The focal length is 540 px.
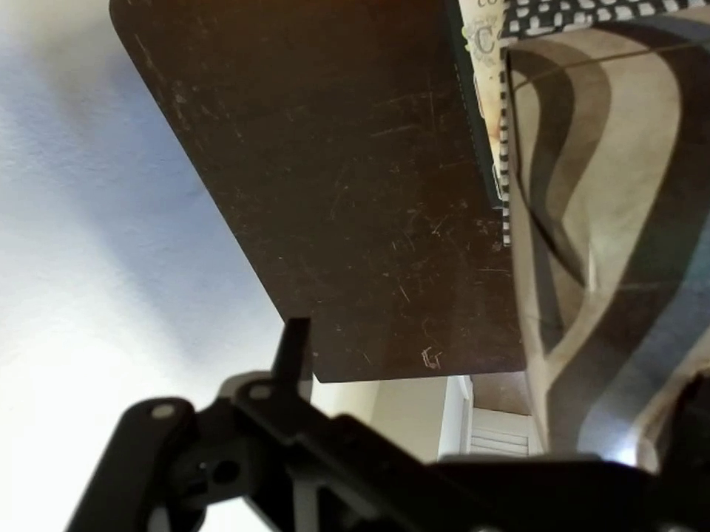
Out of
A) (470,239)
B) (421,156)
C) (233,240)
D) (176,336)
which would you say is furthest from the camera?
(233,240)

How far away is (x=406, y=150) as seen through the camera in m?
0.465

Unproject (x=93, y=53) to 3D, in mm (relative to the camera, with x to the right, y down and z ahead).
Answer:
(-348, -283, 727)

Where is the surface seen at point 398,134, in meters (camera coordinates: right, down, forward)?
(0.036, -0.111, 0.457)

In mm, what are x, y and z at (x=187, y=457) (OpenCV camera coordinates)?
(-32, 37, 104)

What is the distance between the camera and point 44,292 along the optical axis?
0.637 metres

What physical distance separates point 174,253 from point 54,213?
0.211 metres

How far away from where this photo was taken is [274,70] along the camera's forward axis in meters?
0.444

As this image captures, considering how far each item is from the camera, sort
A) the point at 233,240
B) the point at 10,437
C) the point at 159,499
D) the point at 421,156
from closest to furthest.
the point at 159,499 → the point at 421,156 → the point at 10,437 → the point at 233,240

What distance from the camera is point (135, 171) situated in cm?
78.5

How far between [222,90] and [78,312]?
0.379 metres

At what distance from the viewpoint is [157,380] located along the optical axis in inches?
31.48

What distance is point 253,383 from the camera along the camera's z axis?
0.116 meters

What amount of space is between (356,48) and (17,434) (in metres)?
0.539

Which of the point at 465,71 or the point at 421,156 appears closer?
the point at 465,71

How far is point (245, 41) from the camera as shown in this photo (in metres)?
0.433

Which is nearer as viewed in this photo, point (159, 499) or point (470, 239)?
point (159, 499)

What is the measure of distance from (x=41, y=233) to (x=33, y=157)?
0.090m

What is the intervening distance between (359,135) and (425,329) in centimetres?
23.7

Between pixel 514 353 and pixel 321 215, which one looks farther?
pixel 514 353

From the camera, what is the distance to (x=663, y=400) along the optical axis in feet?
0.418

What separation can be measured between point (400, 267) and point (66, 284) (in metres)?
0.416

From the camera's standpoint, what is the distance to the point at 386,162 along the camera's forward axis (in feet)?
1.563
